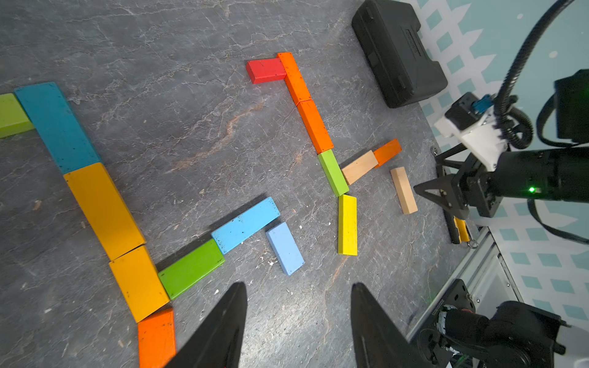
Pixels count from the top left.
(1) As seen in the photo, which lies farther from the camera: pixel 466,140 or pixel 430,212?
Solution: pixel 430,212
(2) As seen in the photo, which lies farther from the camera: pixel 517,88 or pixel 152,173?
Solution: pixel 517,88
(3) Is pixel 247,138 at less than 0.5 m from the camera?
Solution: yes
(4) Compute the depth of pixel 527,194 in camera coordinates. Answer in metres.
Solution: about 0.250 m
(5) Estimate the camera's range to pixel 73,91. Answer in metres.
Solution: about 0.225 m
